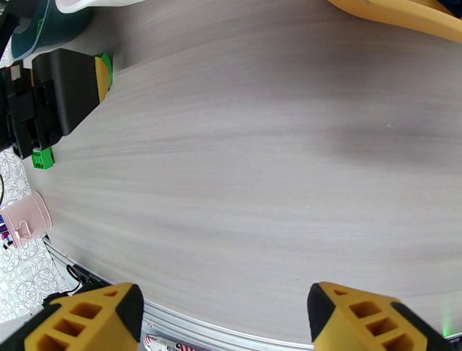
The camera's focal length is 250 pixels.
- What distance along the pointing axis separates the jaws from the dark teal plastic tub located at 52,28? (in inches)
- approx. 5 inches
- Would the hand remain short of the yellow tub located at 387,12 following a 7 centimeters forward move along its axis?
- no
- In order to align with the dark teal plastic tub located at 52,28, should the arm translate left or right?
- left
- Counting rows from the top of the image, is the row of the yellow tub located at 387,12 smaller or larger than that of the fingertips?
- smaller
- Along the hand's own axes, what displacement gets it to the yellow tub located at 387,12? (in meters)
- 0.07 meters right, 0.12 meters up, 0.04 meters forward
